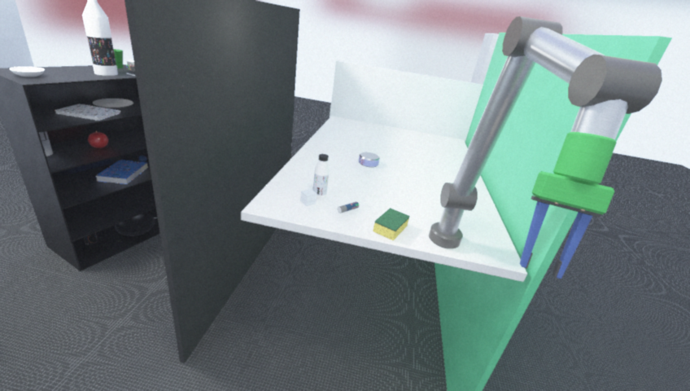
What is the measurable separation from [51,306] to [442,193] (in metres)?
1.67

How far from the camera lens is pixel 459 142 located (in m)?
1.80

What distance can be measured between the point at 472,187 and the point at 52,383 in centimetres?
152.3

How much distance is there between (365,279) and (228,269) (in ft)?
2.40

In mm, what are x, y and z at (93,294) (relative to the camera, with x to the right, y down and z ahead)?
(-1135, 447, 1493)

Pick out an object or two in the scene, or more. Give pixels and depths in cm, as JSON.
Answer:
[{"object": "can", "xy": [369, 160], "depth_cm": 130.4}, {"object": "sponge", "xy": [390, 224], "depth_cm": 89.0}, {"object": "block", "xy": [308, 197], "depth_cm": 97.7}, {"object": "bottle", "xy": [321, 177], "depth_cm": 99.6}]

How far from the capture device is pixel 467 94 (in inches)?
69.33

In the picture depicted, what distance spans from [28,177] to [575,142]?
2028 mm

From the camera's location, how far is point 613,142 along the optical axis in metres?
0.43

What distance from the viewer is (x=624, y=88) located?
0.41 meters

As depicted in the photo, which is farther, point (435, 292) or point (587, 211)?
point (435, 292)

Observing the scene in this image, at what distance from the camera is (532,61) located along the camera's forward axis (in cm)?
61.2

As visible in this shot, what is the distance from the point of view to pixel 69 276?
156.5 centimetres

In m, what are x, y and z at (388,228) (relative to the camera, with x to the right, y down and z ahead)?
(0.116, 0.088, 0.879)

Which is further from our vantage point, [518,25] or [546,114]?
[546,114]

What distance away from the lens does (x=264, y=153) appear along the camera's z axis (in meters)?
1.66

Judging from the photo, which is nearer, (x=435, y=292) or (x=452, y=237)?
(x=452, y=237)

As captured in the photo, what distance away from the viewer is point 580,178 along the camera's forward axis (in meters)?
0.45
